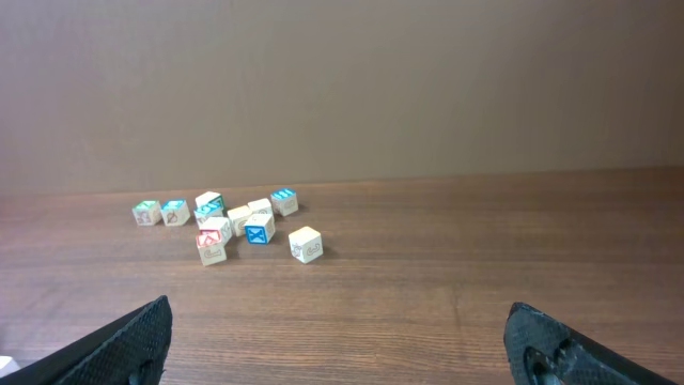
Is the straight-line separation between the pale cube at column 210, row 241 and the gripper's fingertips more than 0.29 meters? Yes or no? yes
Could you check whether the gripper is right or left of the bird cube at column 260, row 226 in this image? right
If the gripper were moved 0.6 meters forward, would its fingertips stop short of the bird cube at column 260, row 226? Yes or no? no
